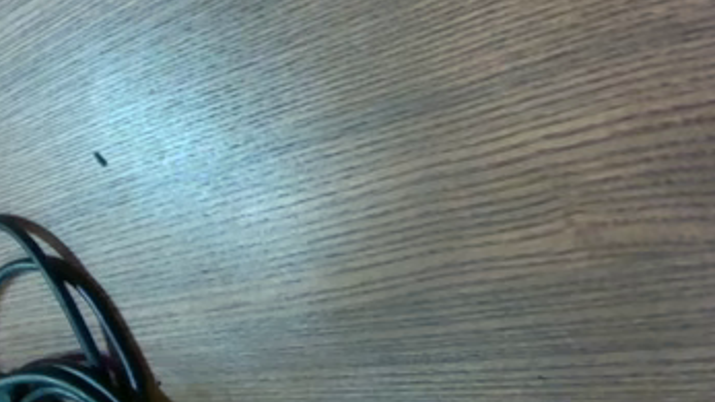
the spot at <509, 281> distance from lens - 19.3cm
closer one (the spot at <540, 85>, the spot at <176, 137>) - the spot at <540, 85>
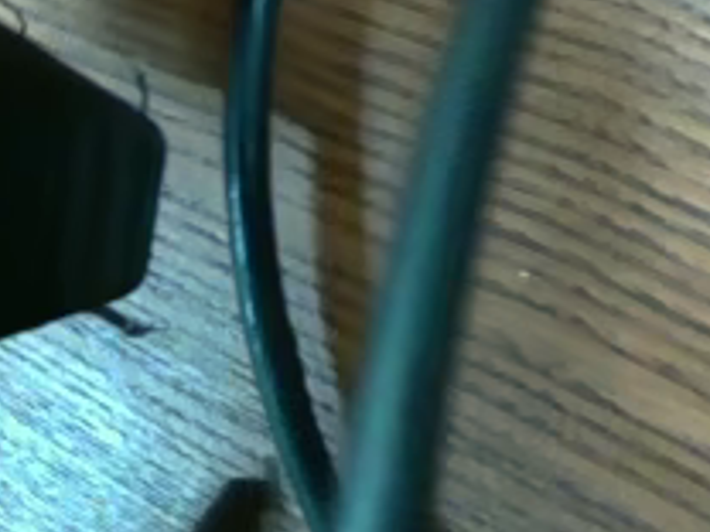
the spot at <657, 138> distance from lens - 11.5cm
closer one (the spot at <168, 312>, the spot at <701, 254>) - the spot at <701, 254>
